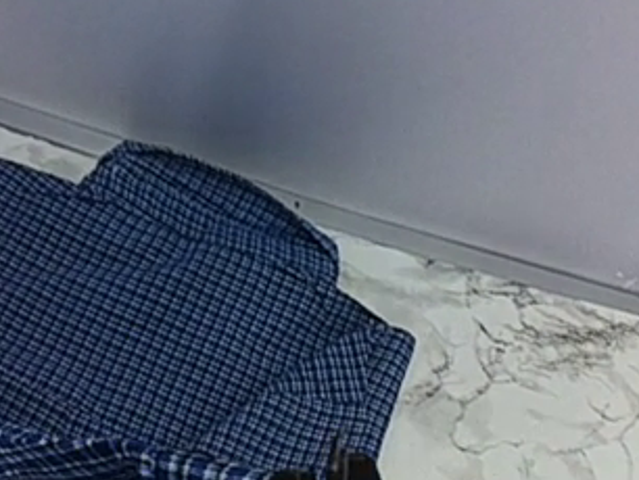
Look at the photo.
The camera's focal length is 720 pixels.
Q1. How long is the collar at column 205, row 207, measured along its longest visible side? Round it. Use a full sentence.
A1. The overall length of the collar at column 205, row 207 works out to 17 centimeters.

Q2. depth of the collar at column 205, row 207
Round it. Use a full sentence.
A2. The collar at column 205, row 207 appears at a camera distance of 49 centimeters.

